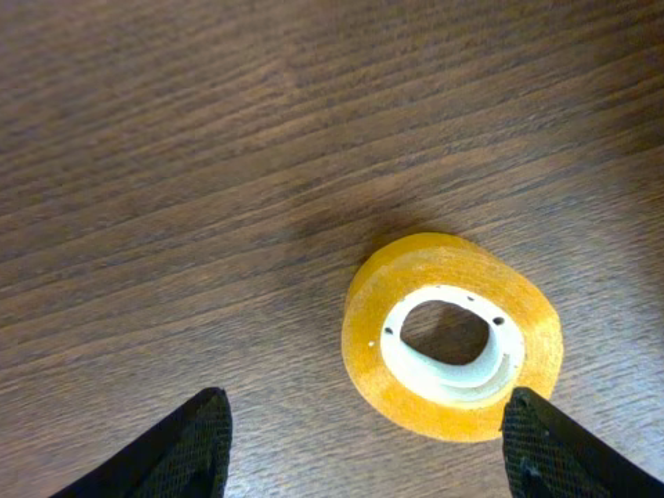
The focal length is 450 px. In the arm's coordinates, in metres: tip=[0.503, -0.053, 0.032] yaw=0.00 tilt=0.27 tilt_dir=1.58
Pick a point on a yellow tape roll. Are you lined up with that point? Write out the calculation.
Yellow tape roll: at (444, 400)
Going straight down, the gripper lands at: (369, 367)
Error right in the image ≈ 0.020 m
Error up in the image ≈ -0.011 m
Image right, in the arm's axes = (cos(yaw), sin(yaw)) = (cos(0.00), sin(0.00)) = (1.000, 0.000)
Image up, in the arm's axes = (-sin(yaw), cos(yaw)) = (0.000, 1.000)
Move = error right × image right + error up × image up = 0.020 × (1.000, 0.000) + (-0.011) × (0.000, 1.000) = (0.020, -0.011) m
Goal = tip + move = (0.503, -0.053) + (0.020, -0.011) = (0.523, -0.064) m
Length of the move = √(0.020² + (-0.011)²) = 0.023 m
Lined up (within 0.02 m)? 0.023 ≥ 0.02, so no
